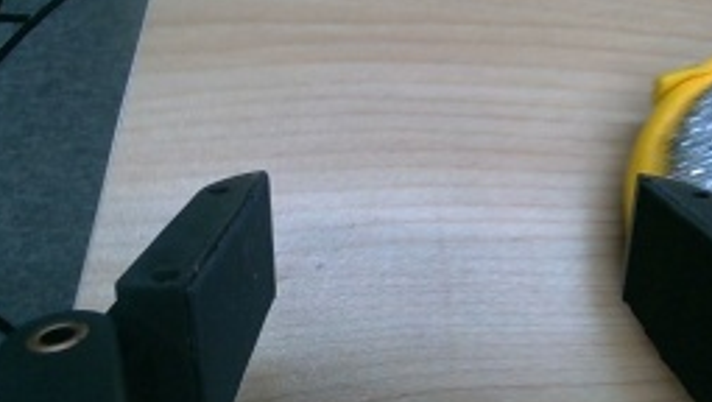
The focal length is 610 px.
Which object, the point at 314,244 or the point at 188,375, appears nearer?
the point at 188,375

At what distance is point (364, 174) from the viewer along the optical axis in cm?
15.2

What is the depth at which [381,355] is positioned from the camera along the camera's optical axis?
0.130m

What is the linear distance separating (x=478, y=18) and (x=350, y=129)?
6.1 cm

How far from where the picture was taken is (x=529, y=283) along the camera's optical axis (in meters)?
0.141

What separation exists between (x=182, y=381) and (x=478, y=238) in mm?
90

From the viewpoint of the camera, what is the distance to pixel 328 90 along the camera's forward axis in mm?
163

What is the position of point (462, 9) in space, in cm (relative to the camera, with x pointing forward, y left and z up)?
(18.5, -3.3, 6.0)

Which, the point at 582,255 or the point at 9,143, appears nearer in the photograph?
the point at 582,255

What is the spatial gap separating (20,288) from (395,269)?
2.712ft

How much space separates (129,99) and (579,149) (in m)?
0.119

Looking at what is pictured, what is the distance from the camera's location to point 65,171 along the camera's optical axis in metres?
0.917

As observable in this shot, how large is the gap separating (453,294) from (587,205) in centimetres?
4.6

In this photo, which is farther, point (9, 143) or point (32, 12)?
point (32, 12)

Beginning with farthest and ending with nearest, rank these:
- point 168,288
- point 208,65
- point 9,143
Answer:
point 9,143 → point 208,65 → point 168,288

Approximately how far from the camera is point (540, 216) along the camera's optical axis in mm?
150

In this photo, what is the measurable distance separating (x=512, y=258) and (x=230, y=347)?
83 mm

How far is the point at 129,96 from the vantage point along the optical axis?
0.156 meters

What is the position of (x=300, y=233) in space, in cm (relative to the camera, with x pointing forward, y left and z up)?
(14.2, 1.3, -0.7)

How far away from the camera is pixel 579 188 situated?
156 millimetres

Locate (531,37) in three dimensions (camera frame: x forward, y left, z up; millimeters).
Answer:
(182, -54, 50)

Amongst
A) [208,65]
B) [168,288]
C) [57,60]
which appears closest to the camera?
[168,288]

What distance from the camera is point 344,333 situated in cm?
13.1
